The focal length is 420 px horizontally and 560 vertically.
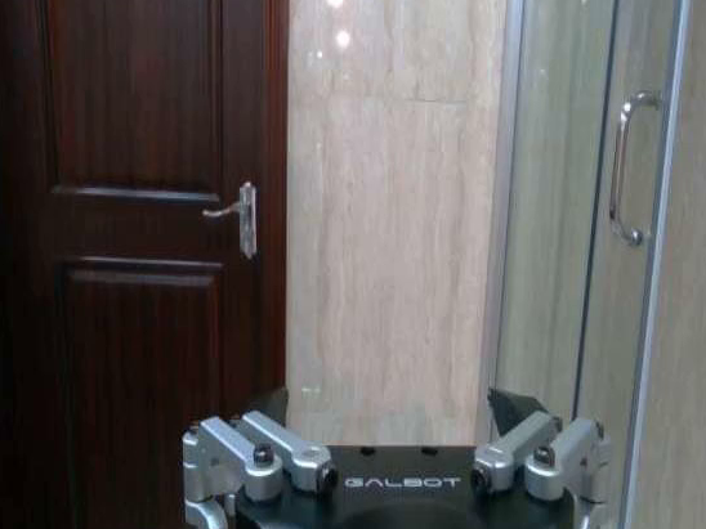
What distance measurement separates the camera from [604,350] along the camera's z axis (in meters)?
0.634

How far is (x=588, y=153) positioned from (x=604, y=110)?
64mm

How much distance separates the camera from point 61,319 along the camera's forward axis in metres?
1.177

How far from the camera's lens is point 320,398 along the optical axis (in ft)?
3.638

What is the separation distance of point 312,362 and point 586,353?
65.5 cm

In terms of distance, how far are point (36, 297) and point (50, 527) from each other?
533mm

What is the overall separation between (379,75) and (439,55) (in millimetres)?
150

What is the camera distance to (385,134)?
101.9cm

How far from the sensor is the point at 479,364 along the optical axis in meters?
1.094

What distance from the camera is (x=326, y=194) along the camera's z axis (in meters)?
1.038

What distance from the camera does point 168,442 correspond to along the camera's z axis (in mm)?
1234

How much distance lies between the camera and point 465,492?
13.1 cm

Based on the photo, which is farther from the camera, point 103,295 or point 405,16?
point 103,295

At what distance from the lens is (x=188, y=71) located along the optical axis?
109.0 centimetres

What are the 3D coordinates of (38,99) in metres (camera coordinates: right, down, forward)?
(-0.812, -0.320, 1.096)

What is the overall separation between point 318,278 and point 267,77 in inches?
15.10

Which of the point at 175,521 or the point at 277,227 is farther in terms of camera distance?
the point at 175,521

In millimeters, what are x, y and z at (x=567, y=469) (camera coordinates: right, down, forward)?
(74, 53, 140)

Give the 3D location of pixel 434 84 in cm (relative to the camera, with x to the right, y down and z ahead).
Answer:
(20.0, -32.9, 100.2)

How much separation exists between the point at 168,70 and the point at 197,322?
509 millimetres

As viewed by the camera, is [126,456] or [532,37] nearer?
[532,37]
